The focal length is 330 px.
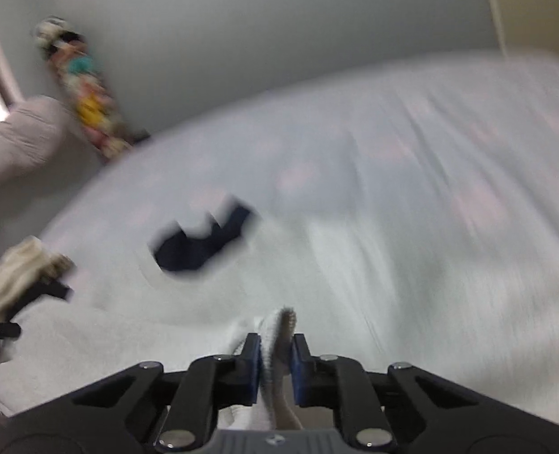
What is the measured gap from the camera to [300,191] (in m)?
0.47

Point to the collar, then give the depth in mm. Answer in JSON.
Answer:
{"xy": [201, 242], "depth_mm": 408}

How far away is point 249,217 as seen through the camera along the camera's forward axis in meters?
0.40

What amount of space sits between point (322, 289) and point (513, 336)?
0.549 ft

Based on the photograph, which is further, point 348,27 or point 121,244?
point 348,27

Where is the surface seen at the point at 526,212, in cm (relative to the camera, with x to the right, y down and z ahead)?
(26.5, -2.3, 28.7)

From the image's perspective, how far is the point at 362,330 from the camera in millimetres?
242

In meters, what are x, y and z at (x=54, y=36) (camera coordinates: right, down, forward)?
(-1.468, -1.318, 1.559)

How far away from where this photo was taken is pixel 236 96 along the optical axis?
1.83 m

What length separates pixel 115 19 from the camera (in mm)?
1618

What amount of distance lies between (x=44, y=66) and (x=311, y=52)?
5.785 feet

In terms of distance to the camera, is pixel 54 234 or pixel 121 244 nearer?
pixel 121 244

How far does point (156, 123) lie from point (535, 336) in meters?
2.25

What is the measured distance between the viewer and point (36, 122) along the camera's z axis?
1487mm

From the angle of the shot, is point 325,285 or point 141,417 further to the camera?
point 325,285

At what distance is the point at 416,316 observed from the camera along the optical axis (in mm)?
235

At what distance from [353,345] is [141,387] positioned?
193 millimetres

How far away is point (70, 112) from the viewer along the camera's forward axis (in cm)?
183.8

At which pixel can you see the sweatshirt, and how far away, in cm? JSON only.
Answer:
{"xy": [461, 317], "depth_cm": 22.1}
